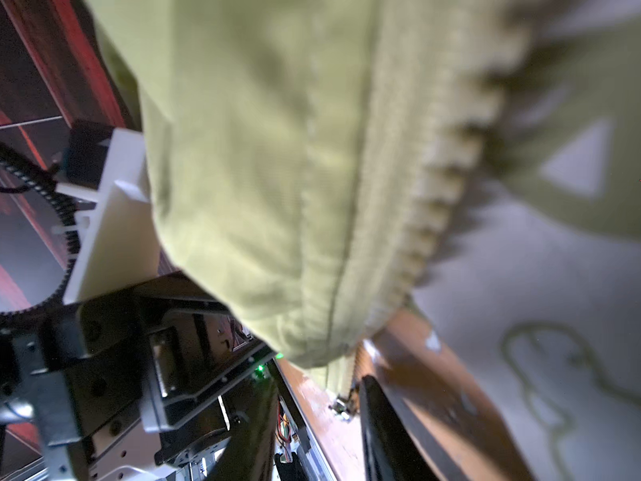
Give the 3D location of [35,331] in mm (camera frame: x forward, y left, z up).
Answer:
(94, 103, -30)

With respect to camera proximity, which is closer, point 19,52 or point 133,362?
point 133,362

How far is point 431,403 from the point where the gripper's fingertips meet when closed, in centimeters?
4.1

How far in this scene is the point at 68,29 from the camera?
1.240 ft

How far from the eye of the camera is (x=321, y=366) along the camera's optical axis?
93mm

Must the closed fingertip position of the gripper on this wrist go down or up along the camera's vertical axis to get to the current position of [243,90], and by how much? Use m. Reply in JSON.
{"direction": "up", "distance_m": 0.073}

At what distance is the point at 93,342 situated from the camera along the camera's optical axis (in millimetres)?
100

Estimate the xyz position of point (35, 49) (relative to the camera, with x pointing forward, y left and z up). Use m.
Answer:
(0.368, 0.406, 0.254)

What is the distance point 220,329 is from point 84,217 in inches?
3.52

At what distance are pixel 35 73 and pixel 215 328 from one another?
19.81 inches

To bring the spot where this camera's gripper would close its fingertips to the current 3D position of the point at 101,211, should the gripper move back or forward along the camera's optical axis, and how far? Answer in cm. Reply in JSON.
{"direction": "forward", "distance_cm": 3.0}

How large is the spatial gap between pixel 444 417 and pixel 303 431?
0.305 meters

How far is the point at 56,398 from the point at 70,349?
0.017 meters

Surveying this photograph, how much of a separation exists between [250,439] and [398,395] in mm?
46

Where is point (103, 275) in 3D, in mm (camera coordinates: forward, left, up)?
(128, 106, -16)

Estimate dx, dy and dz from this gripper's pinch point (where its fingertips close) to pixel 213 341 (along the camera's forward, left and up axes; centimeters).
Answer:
(4.8, 5.4, -0.1)

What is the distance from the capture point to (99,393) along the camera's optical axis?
0.105 meters

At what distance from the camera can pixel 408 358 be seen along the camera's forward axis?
72mm

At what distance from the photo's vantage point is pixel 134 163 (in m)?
0.124

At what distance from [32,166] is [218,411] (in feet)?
1.045

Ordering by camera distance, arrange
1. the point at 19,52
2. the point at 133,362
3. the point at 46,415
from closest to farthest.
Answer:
the point at 46,415 < the point at 133,362 < the point at 19,52

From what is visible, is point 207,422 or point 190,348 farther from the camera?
point 207,422

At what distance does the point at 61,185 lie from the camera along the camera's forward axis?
12.9 centimetres

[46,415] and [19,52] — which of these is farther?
[19,52]

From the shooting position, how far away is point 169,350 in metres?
0.122

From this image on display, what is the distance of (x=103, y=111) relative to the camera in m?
0.430

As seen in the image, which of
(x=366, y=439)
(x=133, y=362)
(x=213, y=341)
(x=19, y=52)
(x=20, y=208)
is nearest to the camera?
(x=366, y=439)
